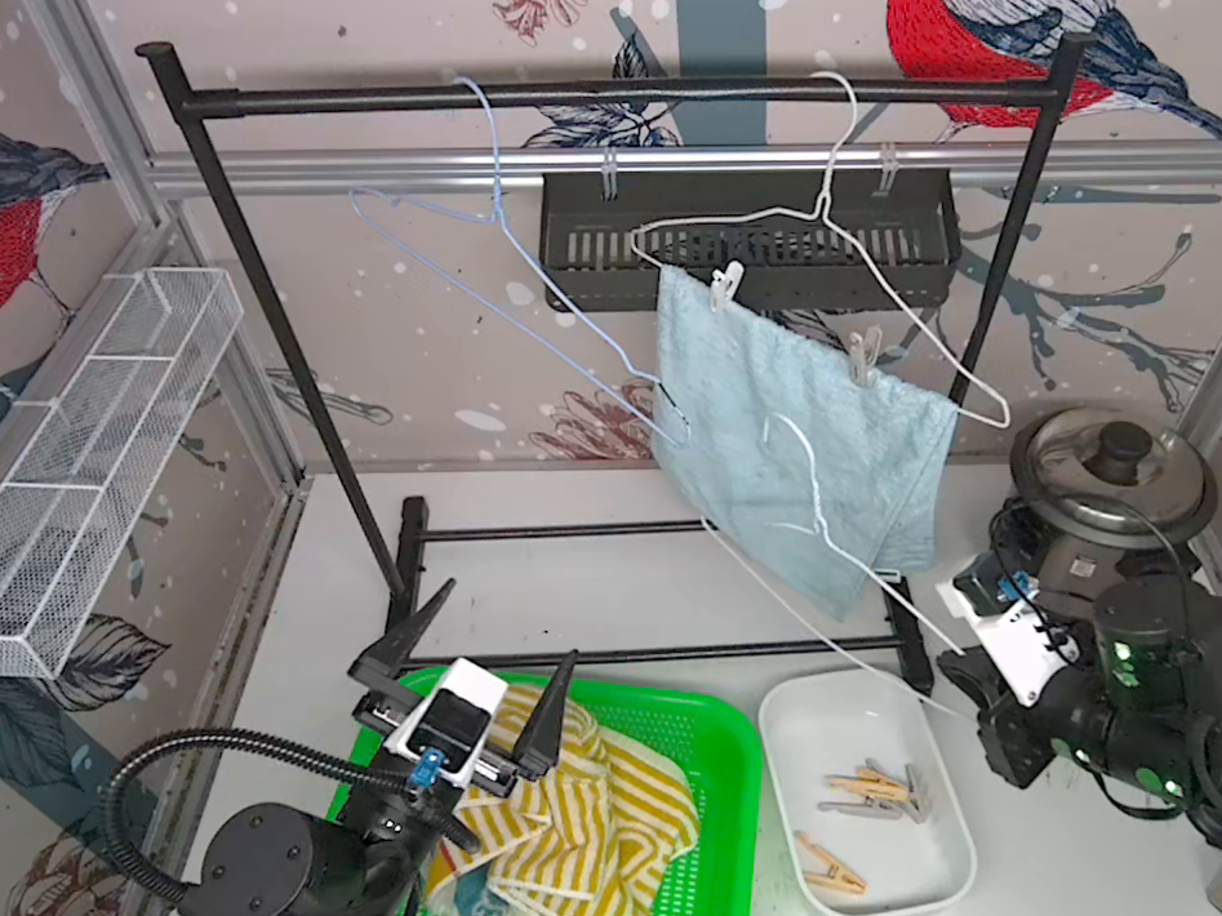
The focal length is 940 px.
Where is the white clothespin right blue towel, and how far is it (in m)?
(863, 354), 0.763 m
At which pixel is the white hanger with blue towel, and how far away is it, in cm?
(1003, 418), 73.2 cm
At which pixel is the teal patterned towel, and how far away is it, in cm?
(472, 888), 86.0 cm
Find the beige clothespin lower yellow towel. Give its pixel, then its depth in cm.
(834, 874), 87.7 cm
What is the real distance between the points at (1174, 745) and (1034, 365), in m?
0.78
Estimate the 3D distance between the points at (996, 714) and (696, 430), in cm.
49.0
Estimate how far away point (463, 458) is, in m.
1.28
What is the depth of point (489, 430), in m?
1.25
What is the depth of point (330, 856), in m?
0.45
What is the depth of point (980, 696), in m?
0.65
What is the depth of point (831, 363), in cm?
81.0
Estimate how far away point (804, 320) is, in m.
1.15
